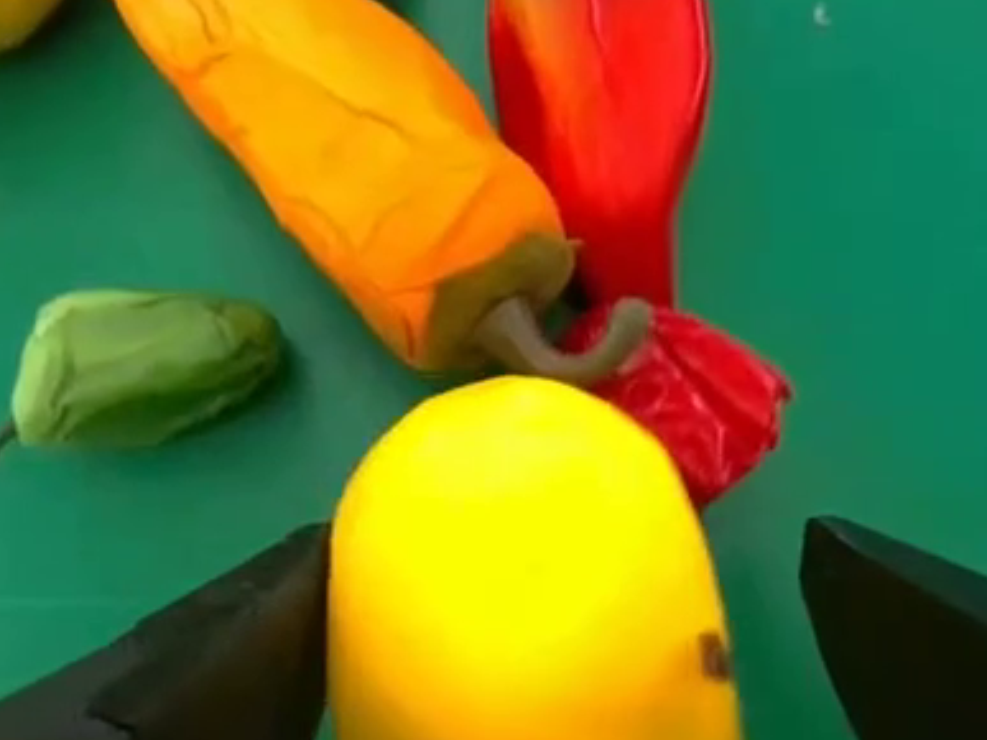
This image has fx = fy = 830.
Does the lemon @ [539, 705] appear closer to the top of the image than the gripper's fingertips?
No.
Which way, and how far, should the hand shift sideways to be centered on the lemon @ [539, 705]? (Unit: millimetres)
The left-right offset of the lemon @ [539, 705] with respect to the end effector is 5 mm to the left.
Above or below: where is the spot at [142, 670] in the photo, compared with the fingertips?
The spot at [142, 670] appears below the fingertips in the photo.
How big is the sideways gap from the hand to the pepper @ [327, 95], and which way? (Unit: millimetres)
Relative to the jaws, the side-to-side position of the pepper @ [327, 95] is 33 mm to the left.
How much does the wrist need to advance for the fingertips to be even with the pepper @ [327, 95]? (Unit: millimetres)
The pepper @ [327, 95] lies ahead of the gripper tips, along the gripper axis, by 32 mm.
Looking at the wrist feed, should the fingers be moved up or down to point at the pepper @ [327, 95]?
To aim directly at the pepper @ [327, 95], the end effector must shift, in its own camera frame, up.
